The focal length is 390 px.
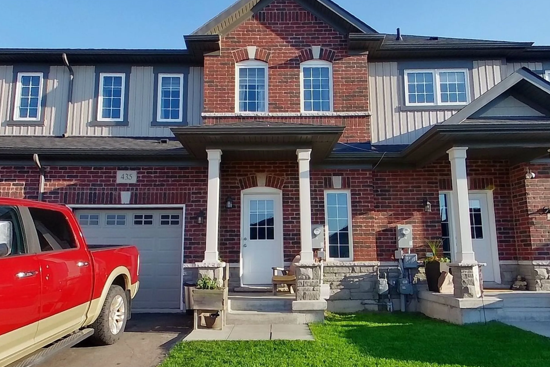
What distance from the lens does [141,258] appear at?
869 centimetres

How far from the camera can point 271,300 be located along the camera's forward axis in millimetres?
7312

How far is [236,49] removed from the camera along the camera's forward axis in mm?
9685

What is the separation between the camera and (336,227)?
8857 mm

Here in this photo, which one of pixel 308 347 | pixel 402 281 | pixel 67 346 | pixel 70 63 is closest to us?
pixel 67 346

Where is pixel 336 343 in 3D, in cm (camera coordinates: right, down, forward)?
(86, 225, 544)

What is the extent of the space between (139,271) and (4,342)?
5.66 m

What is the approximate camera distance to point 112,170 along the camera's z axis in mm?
8865

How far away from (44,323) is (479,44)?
10.5 m

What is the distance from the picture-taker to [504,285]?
8.85 m

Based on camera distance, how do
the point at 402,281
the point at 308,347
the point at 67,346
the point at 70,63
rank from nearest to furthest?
1. the point at 67,346
2. the point at 308,347
3. the point at 402,281
4. the point at 70,63

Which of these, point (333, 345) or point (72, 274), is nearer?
point (72, 274)

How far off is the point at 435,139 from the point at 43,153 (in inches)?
325

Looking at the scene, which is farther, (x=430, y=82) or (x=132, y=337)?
(x=430, y=82)

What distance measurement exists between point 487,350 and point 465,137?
4.02 meters

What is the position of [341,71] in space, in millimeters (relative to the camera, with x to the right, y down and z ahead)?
(1601, -2687, 9597)

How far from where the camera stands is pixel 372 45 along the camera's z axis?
9.59 meters

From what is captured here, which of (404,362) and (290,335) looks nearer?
(404,362)

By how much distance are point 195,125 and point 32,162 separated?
3760 millimetres

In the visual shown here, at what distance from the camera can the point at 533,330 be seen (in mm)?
6392

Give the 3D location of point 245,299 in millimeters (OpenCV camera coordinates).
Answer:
(-565, 2189, 7298)

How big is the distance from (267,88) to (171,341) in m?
6.08

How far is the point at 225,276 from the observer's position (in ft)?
26.3
